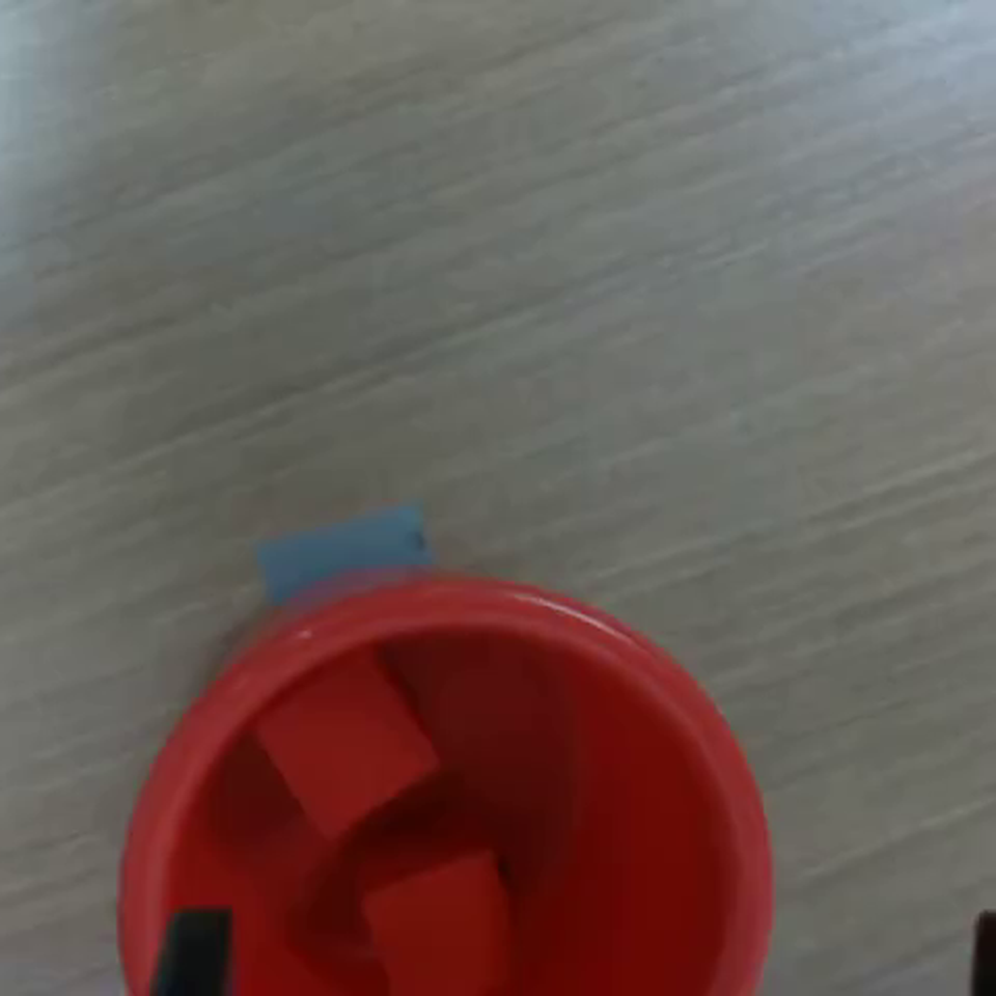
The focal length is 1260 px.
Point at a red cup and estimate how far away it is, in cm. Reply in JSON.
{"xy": [445, 787], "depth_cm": 25.3}
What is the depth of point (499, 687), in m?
0.25
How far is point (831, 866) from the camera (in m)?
0.27
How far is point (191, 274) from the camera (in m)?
0.24
